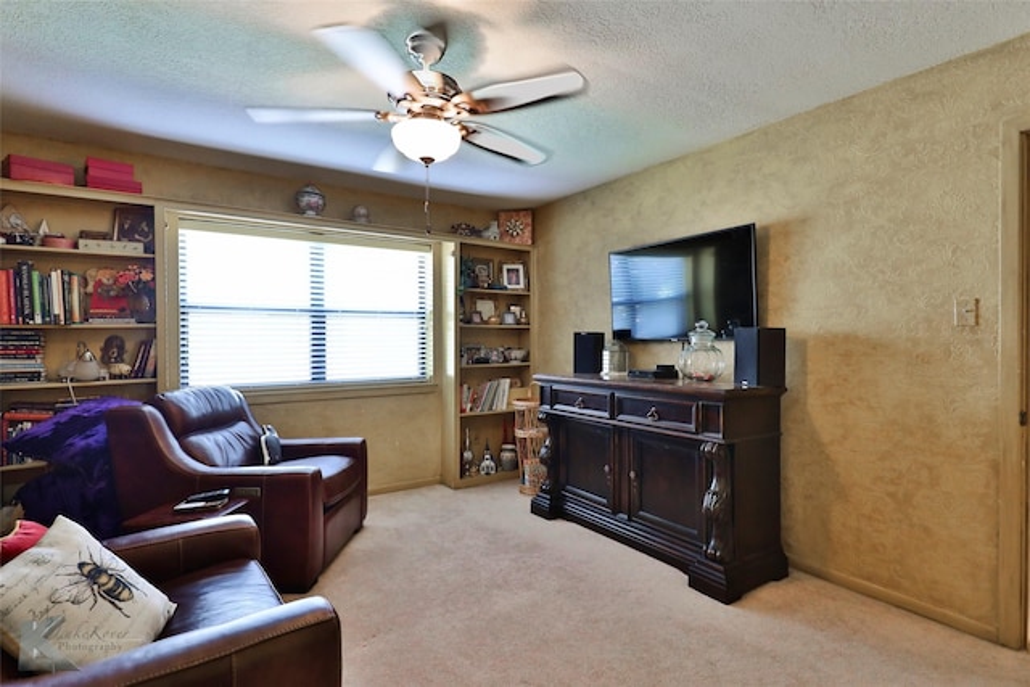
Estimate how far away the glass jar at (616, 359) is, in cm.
358.6
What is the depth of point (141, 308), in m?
3.21
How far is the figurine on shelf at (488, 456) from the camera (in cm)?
446.5
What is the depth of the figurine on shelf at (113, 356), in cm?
318.4
